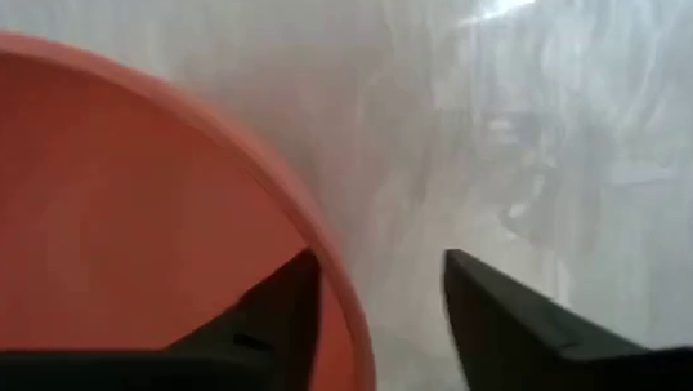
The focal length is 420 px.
Going by depth from the camera, is the spot at pixel [396, 130] the nearer one relative to the spot at pixel [267, 281]?
Nope.

What's the distance to the spot at pixel [419, 118] from the camera position, in millimeters? Tell me briefly.
Around 141 millimetres.

What distance is there between the spot at pixel [419, 118] and the spot at pixel [499, 74], in millimeters? Tell me briefly.
About 28 millimetres.

Find the depth of the spot at pixel [635, 54]. In millimeters, please. Tell me briefly.
Depth: 131 millimetres.

How far away does the spot at pixel [159, 338] sit from the point where this was shot, in millimeters? Tell me briefly.
About 133 millimetres from the camera.

What's the depth to the spot at pixel [651, 236], in millimeters? Tell me briefly.
Its depth is about 146 millimetres.

The spot at pixel [267, 281] from the spot at pixel [159, 338], distance, in millimeters? Tell me briefly.
Approximately 71 millimetres.

